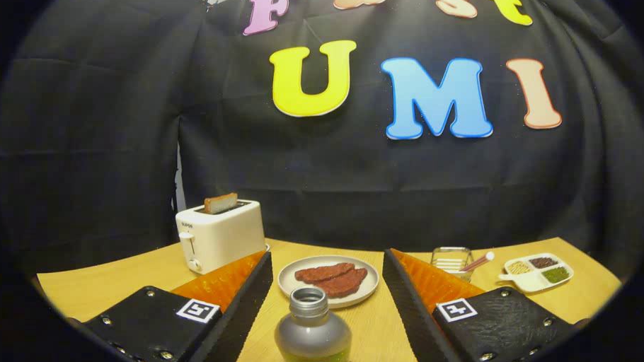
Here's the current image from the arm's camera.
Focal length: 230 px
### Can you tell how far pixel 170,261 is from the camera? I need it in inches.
19.0 inches

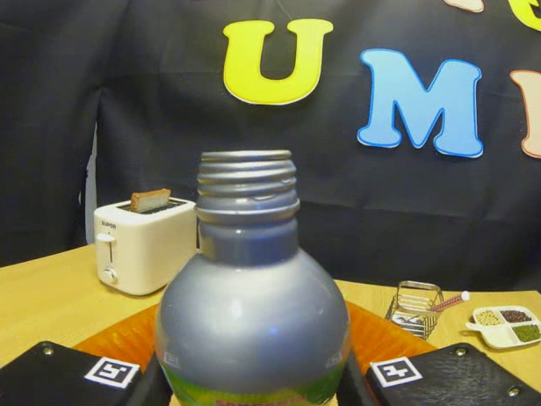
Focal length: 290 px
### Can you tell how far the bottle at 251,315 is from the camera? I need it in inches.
2.8 inches

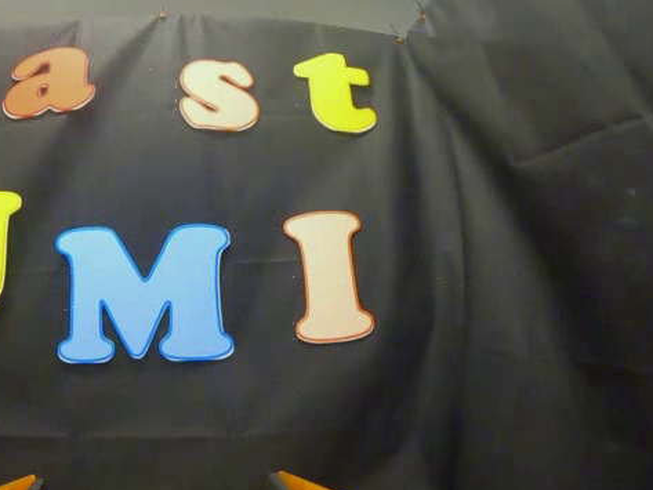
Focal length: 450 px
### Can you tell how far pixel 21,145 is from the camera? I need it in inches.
29.8 inches

